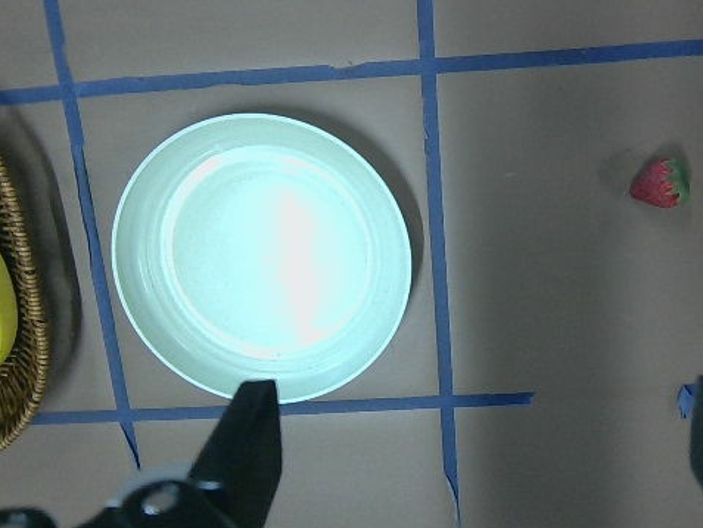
Q: Width of the strawberry at (660, 186) greater than 8 centimeters?
A: No
Q: how far apart the strawberry at (660, 186) and the plate at (261, 245)
Tell me briefly.
A: That's roughly 26.2 centimeters.
Q: How far off is the strawberry at (660, 186) from whoever took this picture? Tell me briefly.
A: Its depth is about 42.6 centimeters.
Q: So how far away from us is the plate at (261, 245) in this picture? Tell me briefly.
A: 46.5 centimeters.
